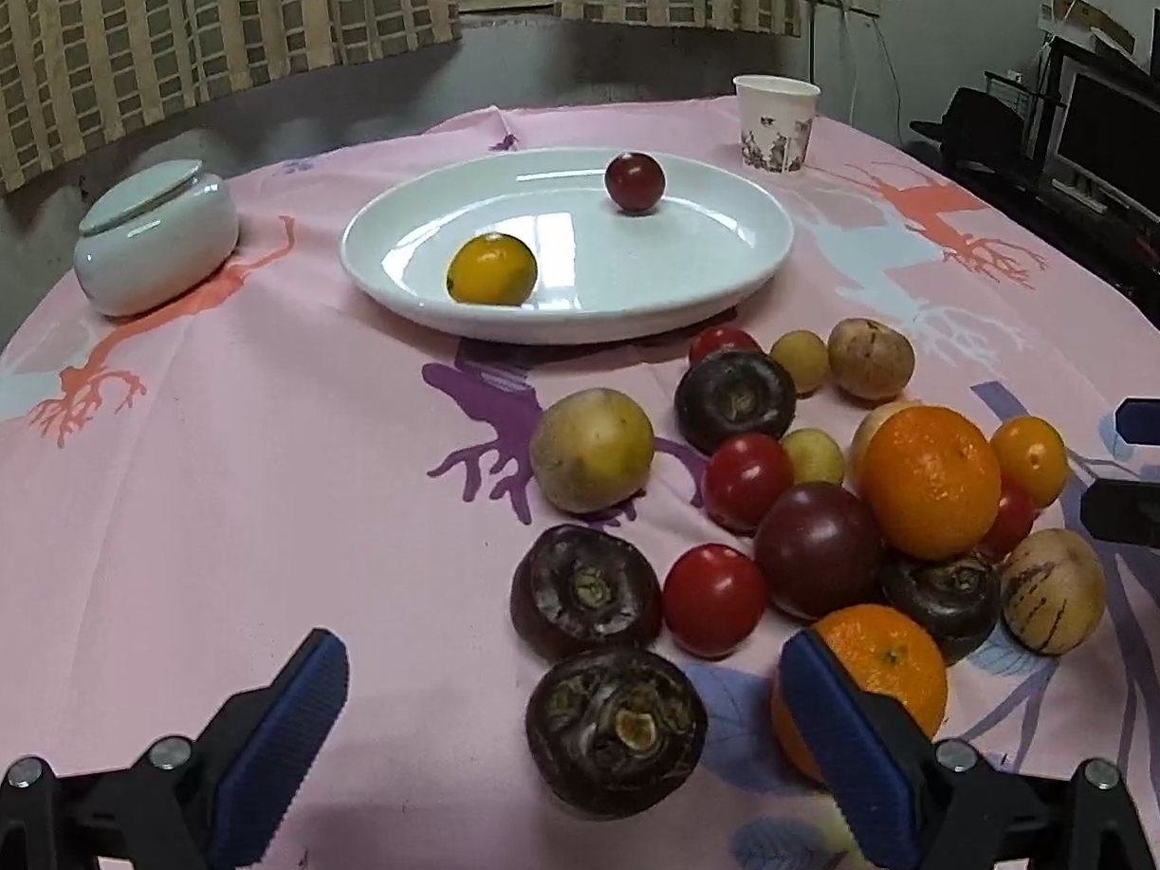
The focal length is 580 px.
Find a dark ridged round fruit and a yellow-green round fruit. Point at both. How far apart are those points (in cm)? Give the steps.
Dark ridged round fruit: pixel (616, 724), depth ≈ 12.4 cm
Yellow-green round fruit: pixel (596, 441), depth ≈ 17.7 cm
Offset across the image ≈ 6.7 cm
Depth offset = 17.7 − 12.4 = 5.3 cm
Total distance = √(offset across the image² + depth offset²) = √(6.7² + 5.3²) = 8.5 cm
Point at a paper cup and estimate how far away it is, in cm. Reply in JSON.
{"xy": [775, 103], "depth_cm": 36.2}
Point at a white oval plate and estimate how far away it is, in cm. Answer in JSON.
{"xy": [616, 279], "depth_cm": 29.5}
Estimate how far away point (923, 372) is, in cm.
24.1
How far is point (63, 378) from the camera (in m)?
0.28
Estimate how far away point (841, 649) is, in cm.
11.9
